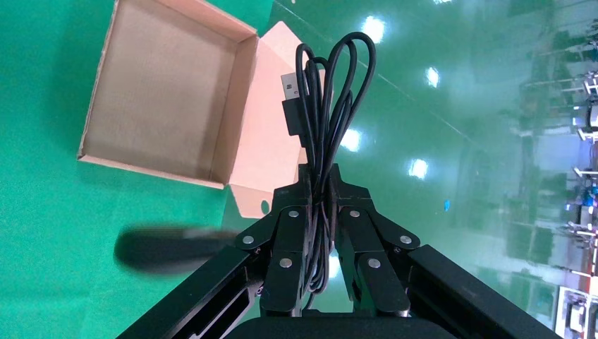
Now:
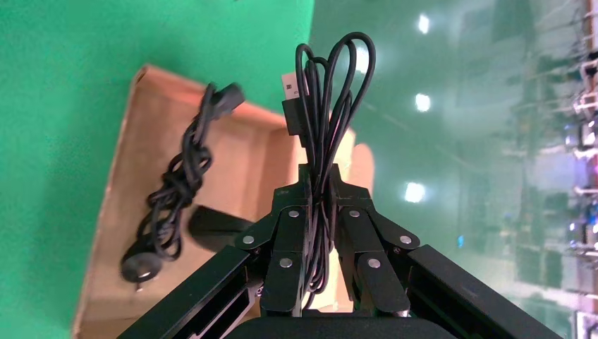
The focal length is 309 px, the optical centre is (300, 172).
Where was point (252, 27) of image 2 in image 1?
out of view
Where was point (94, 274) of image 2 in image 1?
[97, 132]
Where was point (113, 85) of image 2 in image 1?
out of view
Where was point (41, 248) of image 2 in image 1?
[60, 107]
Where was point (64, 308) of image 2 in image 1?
[76, 153]
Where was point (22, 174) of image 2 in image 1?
[46, 51]
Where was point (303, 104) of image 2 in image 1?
on the gripper
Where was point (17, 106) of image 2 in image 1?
out of view
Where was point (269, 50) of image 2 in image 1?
out of view
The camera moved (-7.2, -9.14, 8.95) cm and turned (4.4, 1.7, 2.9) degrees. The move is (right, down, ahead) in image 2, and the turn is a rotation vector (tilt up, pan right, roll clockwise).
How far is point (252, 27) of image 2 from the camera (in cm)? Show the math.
Same point in image 1: out of view, so can't triangulate
Depth ≈ 37.3 cm
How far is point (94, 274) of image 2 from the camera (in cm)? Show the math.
Same point in image 1: (97, 132)
Lens distortion: small
Corrected for the turn = (97, 132) rotated by (-4.4, -1.7, -2.9) degrees = (84, 166)
Disparity in y = 166 - 274 = -108 px
Pixels from centre = 166 - 172 = -6 px
Depth = (focal length · move down - pixels from centre · move ahead) / disparity = (309 · (-9.14) - (-6) · 8.95) / (-108) = (-2824.26 - (-53.7)) / (-108) = -2770.56 / (-108) = 25.7 cm
